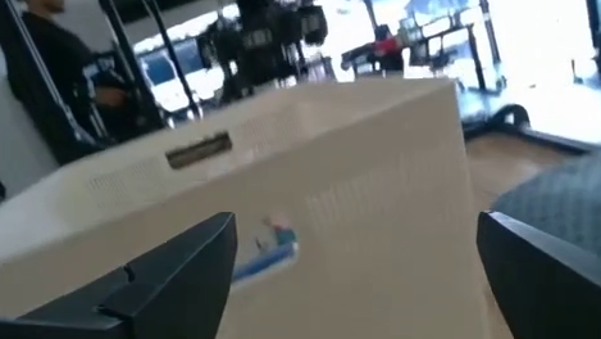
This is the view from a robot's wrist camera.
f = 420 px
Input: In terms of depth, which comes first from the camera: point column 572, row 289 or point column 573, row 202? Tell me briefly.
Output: That would be point column 572, row 289.
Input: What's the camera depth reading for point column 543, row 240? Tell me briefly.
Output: It's roughly 8.2 cm from the lens.
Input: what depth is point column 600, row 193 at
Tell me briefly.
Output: I'd say 39.3 cm.
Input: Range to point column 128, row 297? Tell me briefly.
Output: Close to 6.5 cm.
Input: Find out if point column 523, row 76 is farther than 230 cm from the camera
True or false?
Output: True
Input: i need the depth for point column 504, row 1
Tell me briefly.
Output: I'd estimate 370.6 cm.
